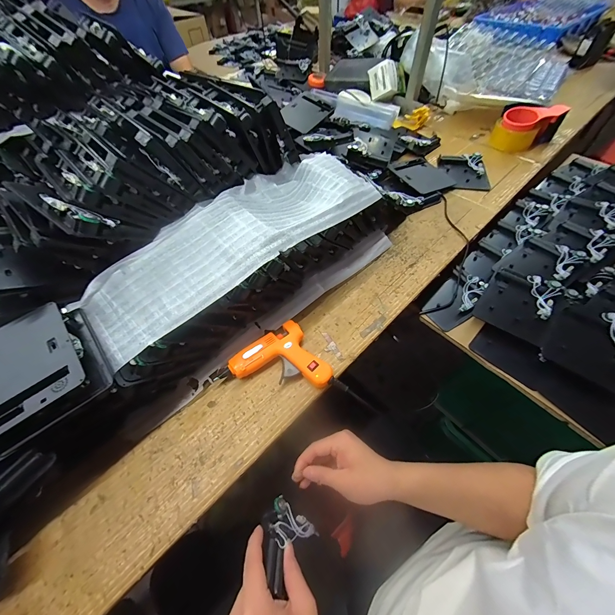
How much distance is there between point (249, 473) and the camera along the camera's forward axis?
988 mm

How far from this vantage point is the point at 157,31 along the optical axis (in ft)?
3.97

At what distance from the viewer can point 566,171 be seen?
2.563 feet

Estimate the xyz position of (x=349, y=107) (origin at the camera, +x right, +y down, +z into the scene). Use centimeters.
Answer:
(12.6, -59.5, 83.7)

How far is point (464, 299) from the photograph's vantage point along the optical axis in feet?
1.73

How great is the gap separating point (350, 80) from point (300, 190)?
76.0 centimetres

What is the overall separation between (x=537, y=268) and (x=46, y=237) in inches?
30.57

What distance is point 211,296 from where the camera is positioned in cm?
34.1

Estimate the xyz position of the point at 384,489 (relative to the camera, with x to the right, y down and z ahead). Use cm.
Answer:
(8.9, 21.1, 32.5)

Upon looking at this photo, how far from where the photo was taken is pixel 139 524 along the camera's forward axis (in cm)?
32.3

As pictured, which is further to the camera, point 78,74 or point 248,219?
point 78,74

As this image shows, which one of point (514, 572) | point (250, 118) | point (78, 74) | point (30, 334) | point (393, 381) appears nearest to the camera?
point (514, 572)

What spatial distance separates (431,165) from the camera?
71.6 centimetres

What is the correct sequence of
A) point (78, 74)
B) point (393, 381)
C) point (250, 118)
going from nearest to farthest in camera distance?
point (250, 118) → point (78, 74) → point (393, 381)

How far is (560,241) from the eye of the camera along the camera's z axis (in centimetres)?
57.2

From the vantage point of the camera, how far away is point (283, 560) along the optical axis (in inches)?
12.10

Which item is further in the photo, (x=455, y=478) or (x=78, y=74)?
(x=78, y=74)

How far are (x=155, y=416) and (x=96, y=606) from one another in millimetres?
186

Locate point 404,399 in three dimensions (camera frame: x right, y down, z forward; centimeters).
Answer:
(39.4, 37.5, 114.4)

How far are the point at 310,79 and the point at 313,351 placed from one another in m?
1.09

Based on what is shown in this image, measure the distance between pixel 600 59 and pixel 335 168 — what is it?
1.48 meters

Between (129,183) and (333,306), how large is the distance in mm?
340
